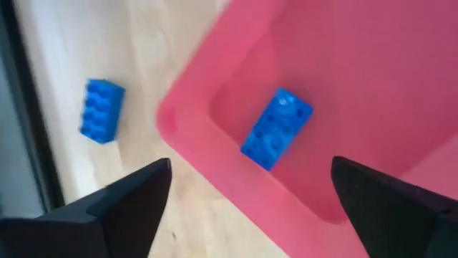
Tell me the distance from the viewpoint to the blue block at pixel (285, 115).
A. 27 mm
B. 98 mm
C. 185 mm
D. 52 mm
C.
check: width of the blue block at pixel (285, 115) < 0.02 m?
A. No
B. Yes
A.
